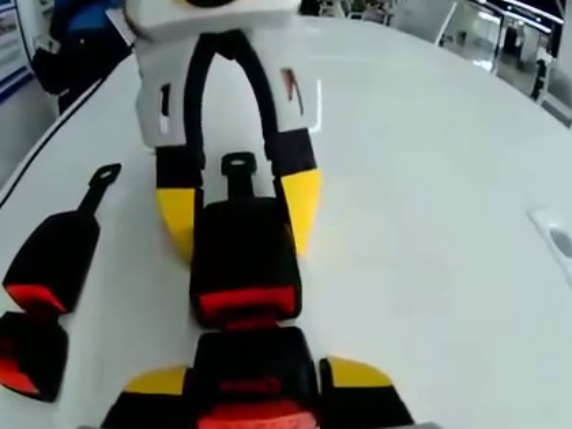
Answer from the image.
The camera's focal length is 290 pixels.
Input: Taking depth into account, what's the distance between the surface at 431,55 and the surface at 353,119?
Output: 70.7 cm
Input: Give the depth of the surface at 353,98 relative to the camera.
Output: 35.4 cm
Input: Give the depth of the surface at 160,147 relative to the camera.
Output: 13.2 cm
